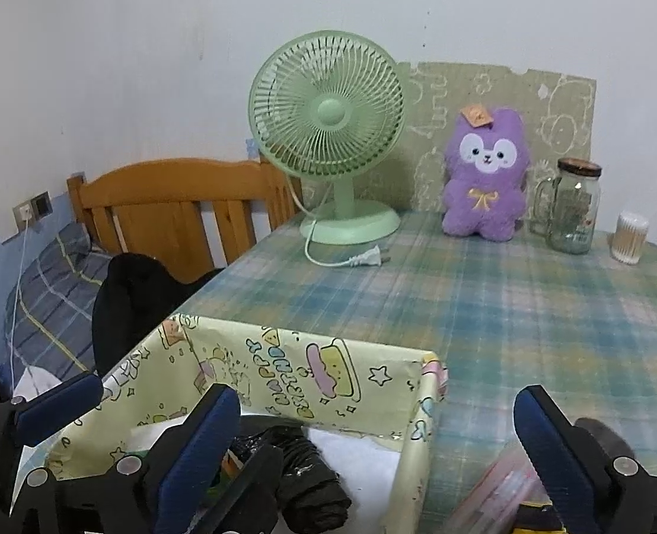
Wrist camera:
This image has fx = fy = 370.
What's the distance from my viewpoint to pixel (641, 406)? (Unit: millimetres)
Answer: 218 millimetres
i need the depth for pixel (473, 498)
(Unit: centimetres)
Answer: 18.8 centimetres
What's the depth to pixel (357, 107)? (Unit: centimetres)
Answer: 45.1 centimetres
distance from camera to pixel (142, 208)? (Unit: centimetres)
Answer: 96.0 centimetres
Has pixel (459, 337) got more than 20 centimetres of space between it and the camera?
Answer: Yes
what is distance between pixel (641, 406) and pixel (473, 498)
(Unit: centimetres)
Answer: 19.1 centimetres
